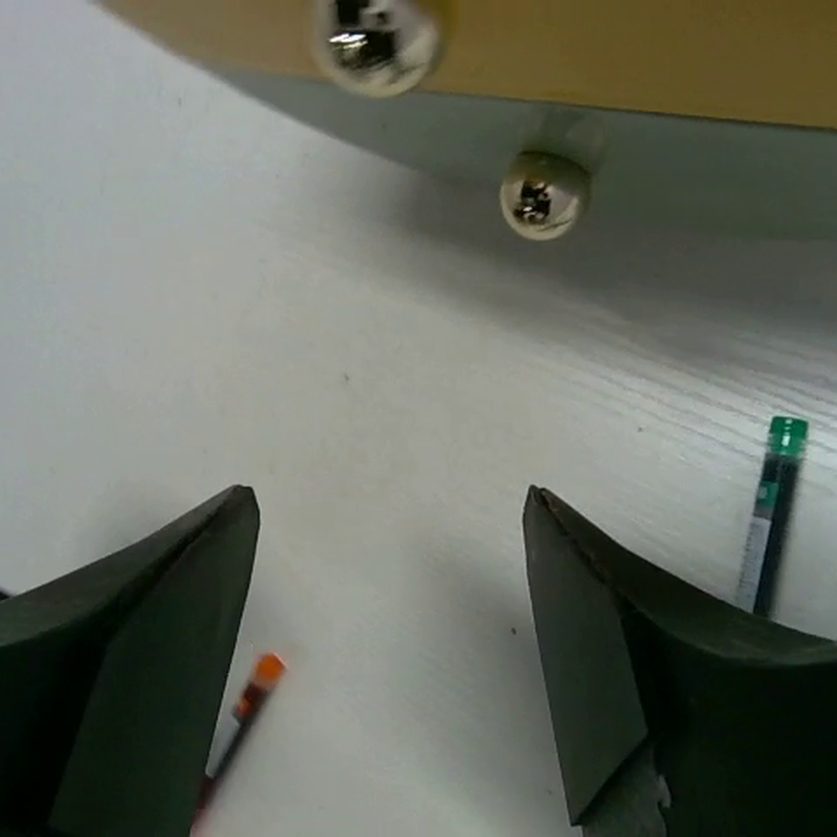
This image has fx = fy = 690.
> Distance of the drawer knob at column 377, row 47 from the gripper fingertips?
about 8.8 cm
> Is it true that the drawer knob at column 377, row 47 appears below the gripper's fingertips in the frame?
no
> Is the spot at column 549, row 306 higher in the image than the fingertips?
yes
